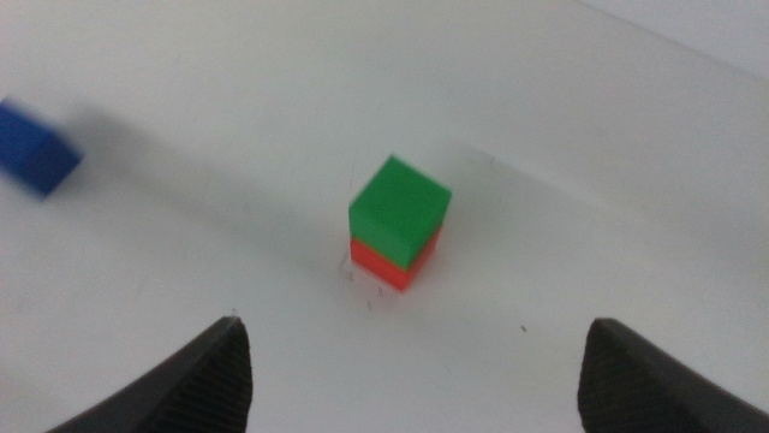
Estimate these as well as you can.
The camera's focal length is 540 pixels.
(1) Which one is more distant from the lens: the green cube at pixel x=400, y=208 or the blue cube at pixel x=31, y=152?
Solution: the blue cube
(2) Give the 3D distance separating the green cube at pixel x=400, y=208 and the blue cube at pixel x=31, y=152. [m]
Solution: 0.294 meters
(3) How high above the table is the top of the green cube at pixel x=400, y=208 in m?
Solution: 0.108 meters
